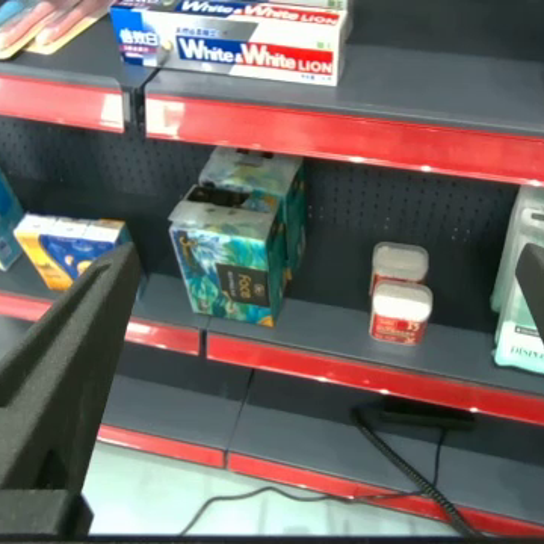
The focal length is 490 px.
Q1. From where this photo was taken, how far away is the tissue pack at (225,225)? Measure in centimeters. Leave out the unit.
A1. 62.0

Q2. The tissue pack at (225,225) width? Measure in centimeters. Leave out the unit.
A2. 14.5

